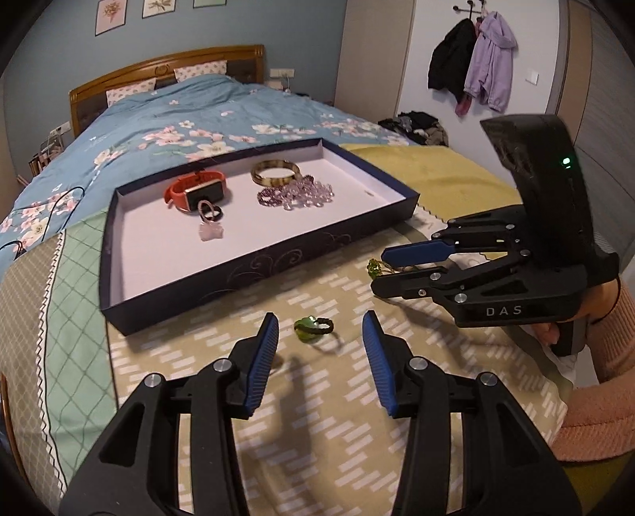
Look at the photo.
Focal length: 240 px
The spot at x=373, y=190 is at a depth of 0.291 m.
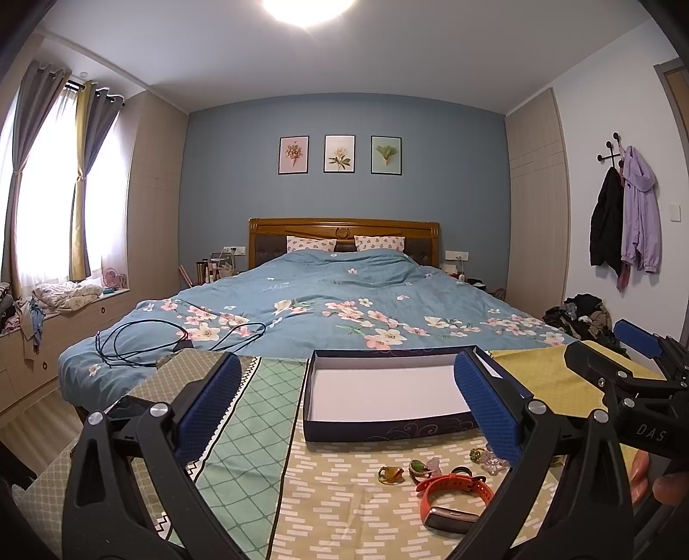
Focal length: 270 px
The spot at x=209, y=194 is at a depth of 2.438 m.
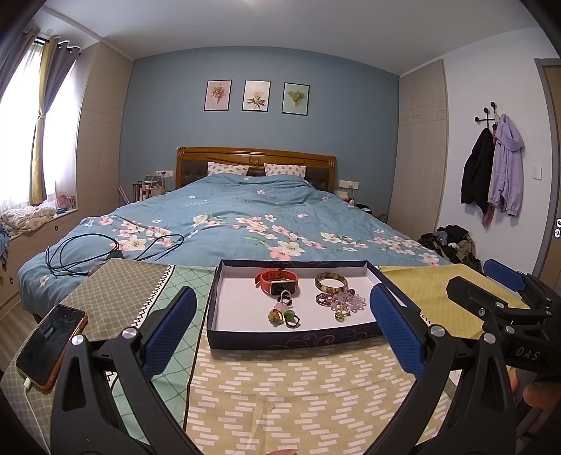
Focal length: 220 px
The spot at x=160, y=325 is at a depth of 0.069 m.
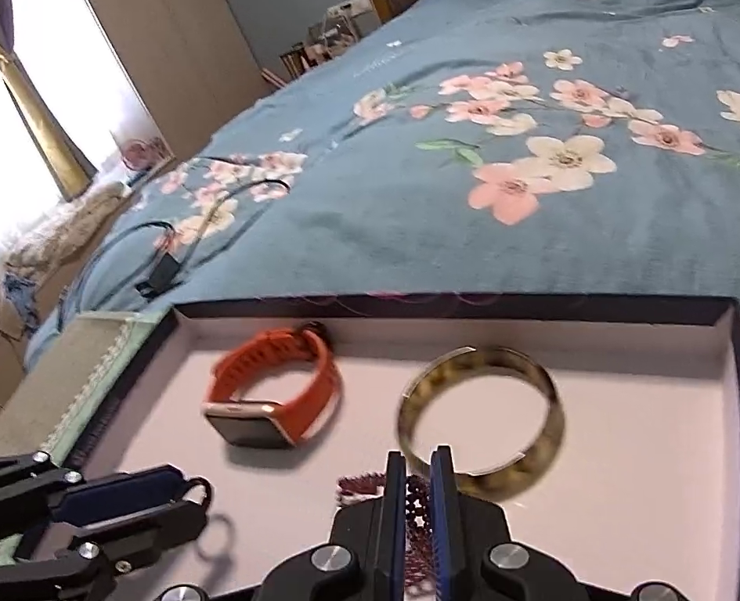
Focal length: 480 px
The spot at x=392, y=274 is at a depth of 0.403 m.
